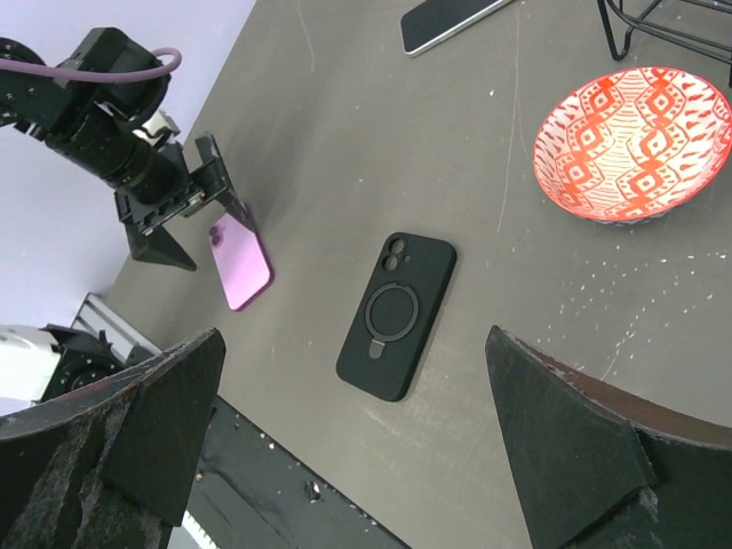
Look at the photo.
**Question:** Were the purple phone moved across to the gripper's other side, would it appear left of the gripper in the image?
**Answer:** No.

**Question:** Suppose someone pokes the purple phone so it slides left in the picture; does it go toward the centre or away from the centre of the frame?
**Answer:** Away from the centre.

